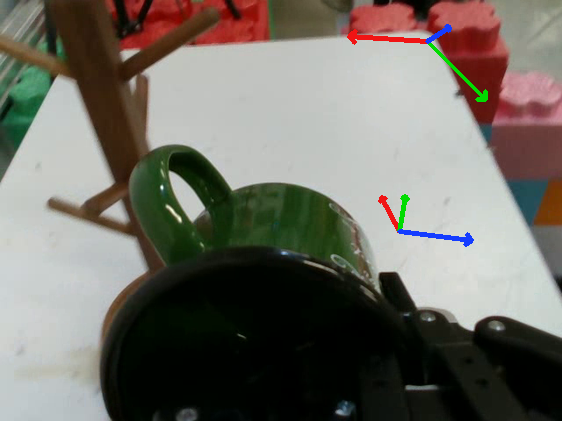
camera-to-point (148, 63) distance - 277 millimeters
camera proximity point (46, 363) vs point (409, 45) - point (46, 363)
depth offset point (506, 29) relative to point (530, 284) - 1621 millimeters
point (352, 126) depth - 703 millimeters
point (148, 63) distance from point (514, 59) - 1971 millimeters
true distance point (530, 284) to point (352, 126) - 306 millimeters
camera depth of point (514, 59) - 1955 millimeters
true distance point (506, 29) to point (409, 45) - 1511 millimeters
